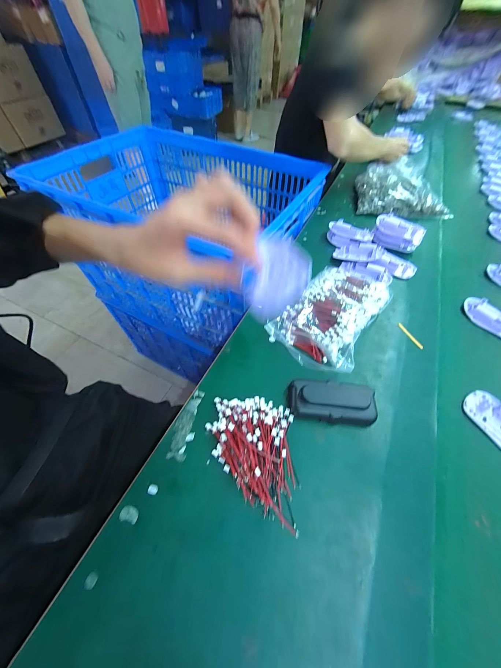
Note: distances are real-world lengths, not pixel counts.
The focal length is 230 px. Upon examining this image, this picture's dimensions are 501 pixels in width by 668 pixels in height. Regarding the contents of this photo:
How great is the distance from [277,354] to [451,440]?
0.24 metres

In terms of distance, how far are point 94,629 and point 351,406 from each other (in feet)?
1.04

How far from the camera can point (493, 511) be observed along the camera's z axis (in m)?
0.24

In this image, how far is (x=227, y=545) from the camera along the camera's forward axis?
0.764 feet

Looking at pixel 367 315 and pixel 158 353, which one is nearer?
pixel 367 315

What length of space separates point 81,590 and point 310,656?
0.20 m

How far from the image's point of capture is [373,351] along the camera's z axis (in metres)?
0.36

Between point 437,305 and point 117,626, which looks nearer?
point 117,626

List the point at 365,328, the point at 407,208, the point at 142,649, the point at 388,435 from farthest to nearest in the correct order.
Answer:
1. the point at 407,208
2. the point at 365,328
3. the point at 388,435
4. the point at 142,649

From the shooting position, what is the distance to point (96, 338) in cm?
120.6

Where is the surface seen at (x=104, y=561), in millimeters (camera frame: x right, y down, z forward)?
(-140, 218, 224)

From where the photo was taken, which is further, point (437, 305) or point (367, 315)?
point (437, 305)

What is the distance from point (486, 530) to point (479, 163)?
1.04 metres

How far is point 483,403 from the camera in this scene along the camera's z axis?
0.31m

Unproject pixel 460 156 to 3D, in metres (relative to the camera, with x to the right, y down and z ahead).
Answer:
(0.782, -0.661, 0.874)

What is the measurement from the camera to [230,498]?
254 mm

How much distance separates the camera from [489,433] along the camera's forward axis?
29.2cm

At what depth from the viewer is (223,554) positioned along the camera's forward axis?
0.23 metres

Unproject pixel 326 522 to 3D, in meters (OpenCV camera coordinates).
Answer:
(0.078, 0.193, 0.240)

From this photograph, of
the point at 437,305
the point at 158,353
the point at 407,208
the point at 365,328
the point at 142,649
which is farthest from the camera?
the point at 158,353

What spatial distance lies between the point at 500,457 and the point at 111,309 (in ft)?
3.47

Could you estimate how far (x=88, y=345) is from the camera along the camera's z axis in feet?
3.92

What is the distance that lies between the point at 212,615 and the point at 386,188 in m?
0.80
